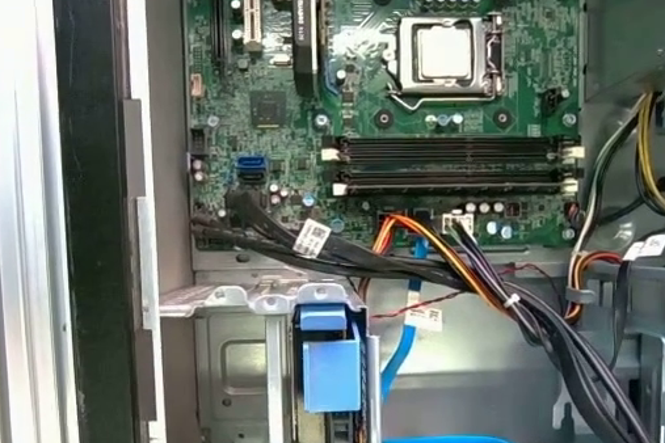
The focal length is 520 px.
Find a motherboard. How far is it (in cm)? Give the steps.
Location: (363, 92)
Edges: (190, 105), (577, 105)
Apparent span = 577 − 190 = 387 px
Real span ≈ 24.1 cm
Depth = focal length × real span / apparent span = 520 × 24.1 / 387 = 32.4 cm
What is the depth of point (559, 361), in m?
0.26
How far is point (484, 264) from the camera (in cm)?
28.1
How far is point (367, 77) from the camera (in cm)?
31.9
